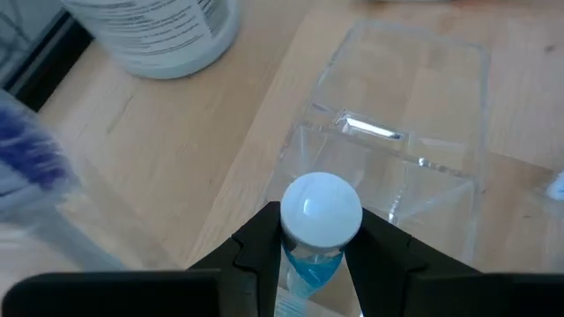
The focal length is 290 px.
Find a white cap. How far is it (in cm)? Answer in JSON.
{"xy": [322, 207], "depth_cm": 7.6}
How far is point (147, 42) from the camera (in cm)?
17.3
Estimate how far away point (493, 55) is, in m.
0.199
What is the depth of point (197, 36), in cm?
18.4
